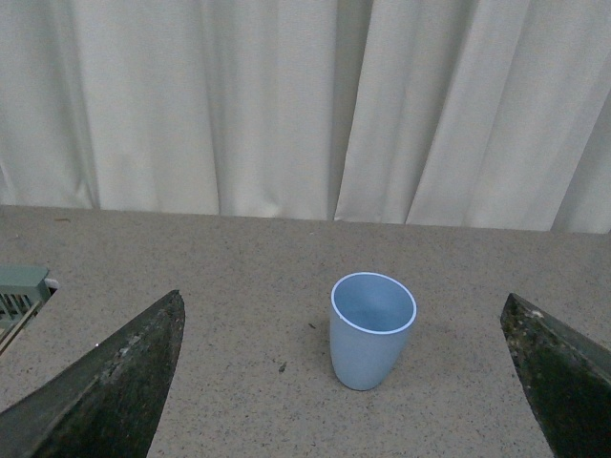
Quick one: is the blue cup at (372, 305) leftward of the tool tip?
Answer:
No
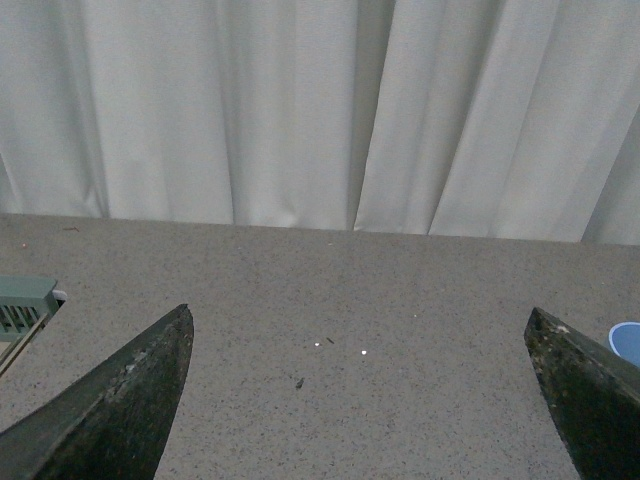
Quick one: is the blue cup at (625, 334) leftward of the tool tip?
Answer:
No
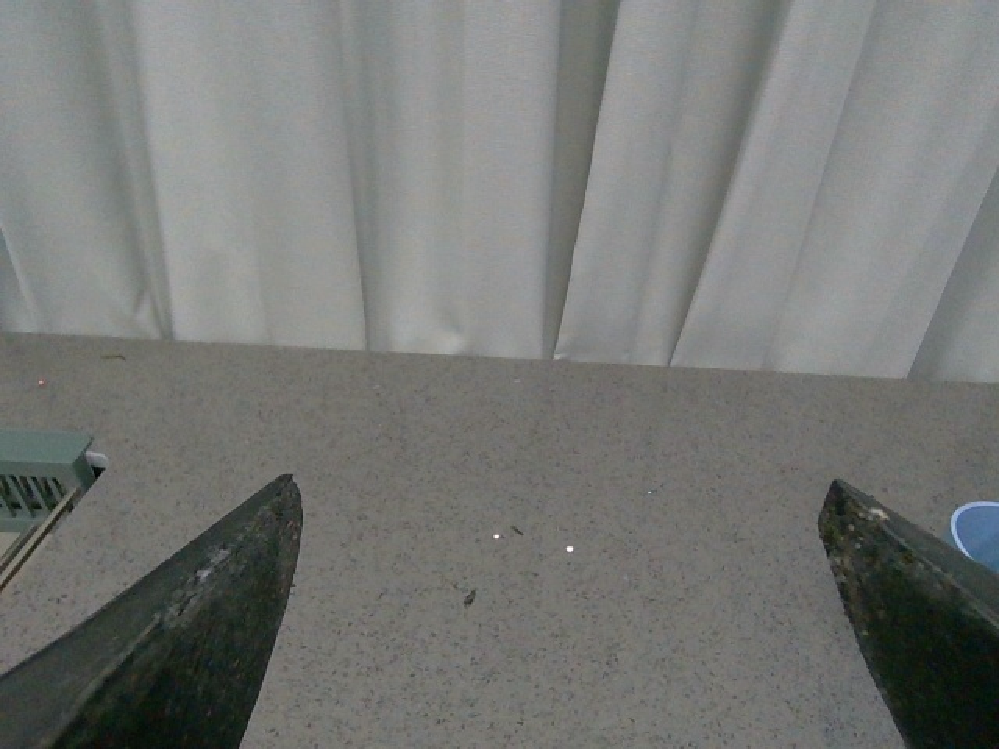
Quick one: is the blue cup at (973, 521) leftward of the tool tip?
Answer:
No
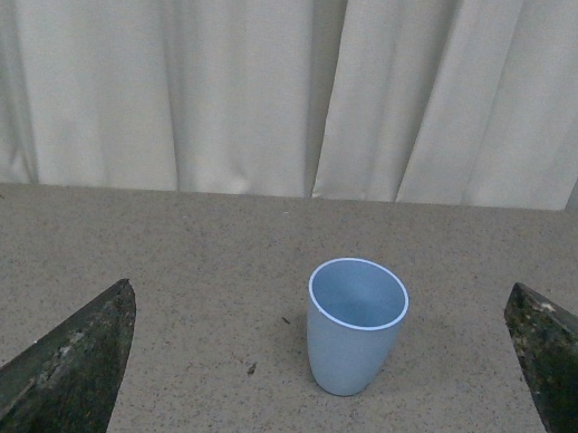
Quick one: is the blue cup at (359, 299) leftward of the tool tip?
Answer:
No
